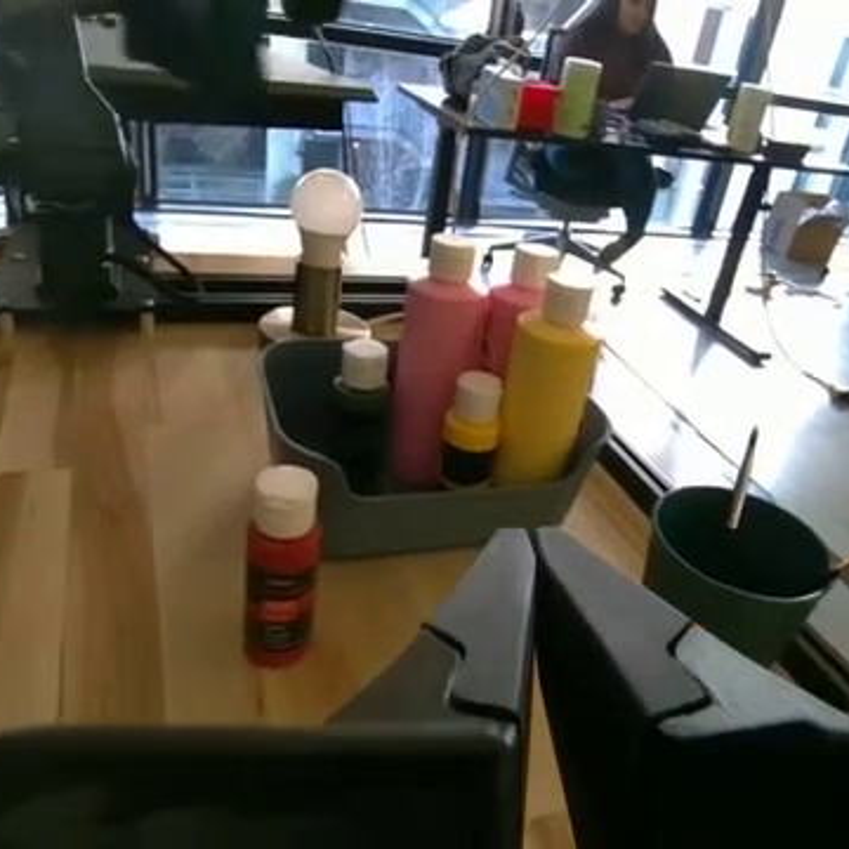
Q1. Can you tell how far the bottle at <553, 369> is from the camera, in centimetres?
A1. 43.2 centimetres

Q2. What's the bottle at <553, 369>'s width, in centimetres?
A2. 4.7 centimetres

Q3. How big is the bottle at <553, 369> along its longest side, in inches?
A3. 4.9 inches

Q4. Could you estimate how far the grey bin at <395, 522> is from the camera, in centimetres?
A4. 43.4 centimetres

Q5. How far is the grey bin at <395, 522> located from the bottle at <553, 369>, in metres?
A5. 0.125 metres

